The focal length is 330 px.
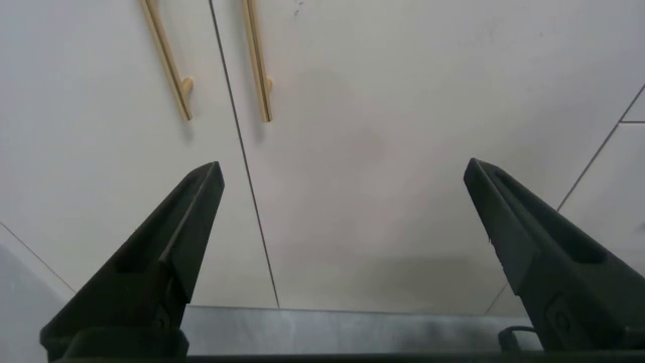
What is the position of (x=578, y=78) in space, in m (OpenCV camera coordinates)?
(0.237, -0.099, 0.293)

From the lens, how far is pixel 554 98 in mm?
308

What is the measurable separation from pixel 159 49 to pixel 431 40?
23.9 cm

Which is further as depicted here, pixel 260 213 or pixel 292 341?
pixel 292 341

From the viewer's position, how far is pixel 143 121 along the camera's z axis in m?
0.35

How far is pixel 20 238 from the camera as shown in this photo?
1.740ft

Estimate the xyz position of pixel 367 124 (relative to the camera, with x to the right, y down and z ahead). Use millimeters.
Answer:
(48, -64, 339)

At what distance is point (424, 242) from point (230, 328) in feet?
1.73

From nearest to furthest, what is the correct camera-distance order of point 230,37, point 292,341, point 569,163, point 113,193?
point 230,37 < point 569,163 < point 113,193 < point 292,341

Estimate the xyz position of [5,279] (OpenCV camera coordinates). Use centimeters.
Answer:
(-55.8, 16.7, 56.8)

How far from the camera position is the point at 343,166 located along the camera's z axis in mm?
382

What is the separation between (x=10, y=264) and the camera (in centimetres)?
57.9

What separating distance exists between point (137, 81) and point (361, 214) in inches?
11.80

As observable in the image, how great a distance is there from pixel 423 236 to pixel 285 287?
27.5cm

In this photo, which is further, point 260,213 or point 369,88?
point 260,213

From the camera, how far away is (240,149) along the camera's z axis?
0.37m

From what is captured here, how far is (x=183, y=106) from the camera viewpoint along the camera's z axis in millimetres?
328

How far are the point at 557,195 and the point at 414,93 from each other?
0.24 m

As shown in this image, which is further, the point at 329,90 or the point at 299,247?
the point at 299,247

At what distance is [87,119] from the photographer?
0.35 m

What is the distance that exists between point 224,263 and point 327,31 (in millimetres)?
414

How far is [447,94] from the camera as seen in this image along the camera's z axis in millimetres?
311

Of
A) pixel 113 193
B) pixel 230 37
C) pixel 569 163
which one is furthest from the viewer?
pixel 113 193
